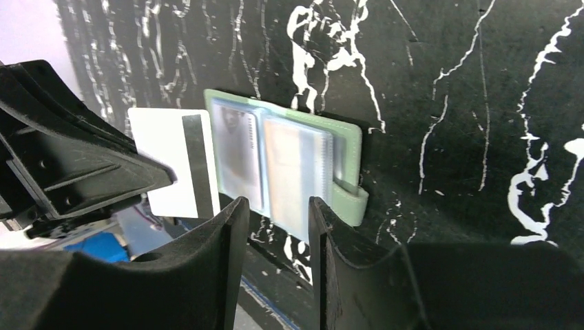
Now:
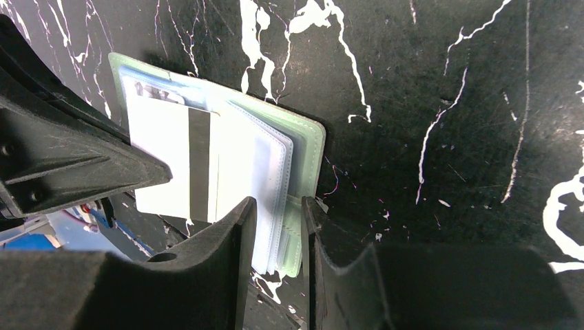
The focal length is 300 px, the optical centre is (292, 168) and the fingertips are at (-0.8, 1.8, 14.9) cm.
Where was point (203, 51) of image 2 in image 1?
[265, 82]
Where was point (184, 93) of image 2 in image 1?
[255, 112]
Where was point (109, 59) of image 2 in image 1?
[204, 93]
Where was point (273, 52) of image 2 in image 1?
[316, 83]
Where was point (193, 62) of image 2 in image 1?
[257, 90]
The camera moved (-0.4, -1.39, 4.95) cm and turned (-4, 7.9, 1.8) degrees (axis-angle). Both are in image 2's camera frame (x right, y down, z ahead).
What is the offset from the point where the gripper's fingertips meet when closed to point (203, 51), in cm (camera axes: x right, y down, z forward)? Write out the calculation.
Same point in image 1: (265, 82)
Lens distortion: small
Without the rotation = (265, 82) rotated by (4, -7.9, -1.8) degrees = (218, 58)
Disparity in x = 218 - 203 = 15 px
Pixels from centre = 218 - 292 = -74 px
Depth = (focal length * move right - pixels from centre * move ahead) / disparity = (300 * (-0.4) - (-74) * 4.95) / 15 = (-120 - (-366.3)) / 15 = 246.3 / 15 = 16.4 cm
Right of the camera = (x - centre x) * depth / focal length = (203 - 292) * 16.4 / 300 = -4.9 cm
Down from the camera = (y - centre y) * depth / focal length = (51 - 168) * 16.4 / 300 = -6.4 cm
Offset = (right, down, depth) - fingertips = (-4.9, -6.4, 16.4) - (-0.8, 1.8, 14.9) = (-4.1, -8.2, 1.5) cm
Between the fingers? no
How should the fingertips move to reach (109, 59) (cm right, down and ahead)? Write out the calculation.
Same point in image 1: (204, 93)
Lens distortion: too large to triangulate
Depth by eye ≈ 21.6 cm
Right of the camera ≈ -13.4 cm
Down from the camera ≈ -8.0 cm
Offset = (right, down, depth) - fingertips = (-13.4, -8.0, 21.6) - (-0.8, 1.8, 14.9) = (-12.6, -9.8, 6.7) cm
Between the fingers? no
